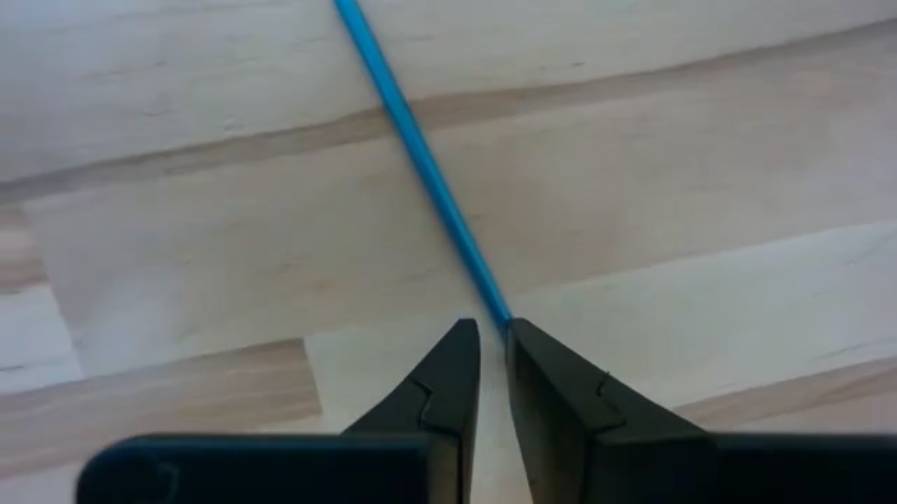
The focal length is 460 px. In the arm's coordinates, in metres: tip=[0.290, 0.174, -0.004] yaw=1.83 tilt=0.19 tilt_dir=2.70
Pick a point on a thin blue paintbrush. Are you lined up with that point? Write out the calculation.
Thin blue paintbrush: pixel (422, 156)
Going straight down, the gripper lands at: (487, 322)
Gap right in the image ~ -0.017 m
Gap up in the image ~ 0.043 m
Image right, in the arm's axes = (cos(yaw), sin(yaw)) = (cos(1.83), sin(1.83)) = (-0.256, 0.967)
Image up, in the arm's axes = (-sin(yaw), cos(yaw)) = (-0.967, -0.256)
Move = gap right * image right + gap up * image up = -0.017 * (-0.256, 0.967) + 0.043 * (-0.967, -0.256) = (-0.037, -0.027) m
Goal = tip + move = (0.290, 0.174) + (-0.037, -0.027) = (0.253, 0.147) m
Distance to move = sqrt((-0.037)**2 + (-0.027)**2) = 0.046 m
Lined up (within 0.02 m)? 0.046 >= 0.02, so no
